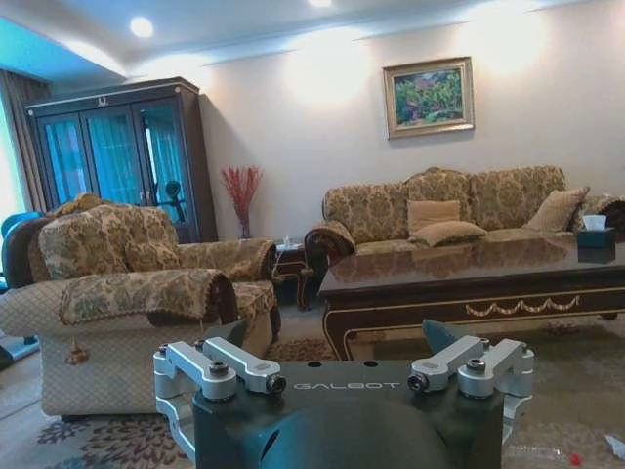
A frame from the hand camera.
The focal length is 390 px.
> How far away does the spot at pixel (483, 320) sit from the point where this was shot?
163.0 cm.
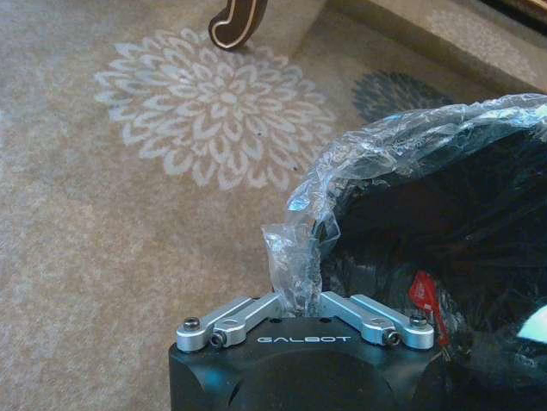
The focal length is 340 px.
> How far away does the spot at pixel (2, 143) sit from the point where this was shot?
47.4 cm.
